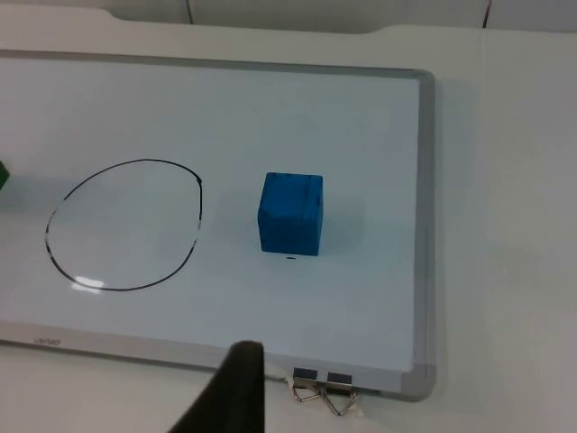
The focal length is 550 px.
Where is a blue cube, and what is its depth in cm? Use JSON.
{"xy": [290, 214], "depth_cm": 43.1}
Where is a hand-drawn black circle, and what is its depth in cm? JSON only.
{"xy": [122, 225], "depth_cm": 50.5}
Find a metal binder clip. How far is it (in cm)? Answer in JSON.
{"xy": [315, 393], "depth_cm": 39.6}
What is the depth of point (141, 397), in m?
0.403
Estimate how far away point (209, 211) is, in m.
0.510
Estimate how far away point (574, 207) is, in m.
0.492
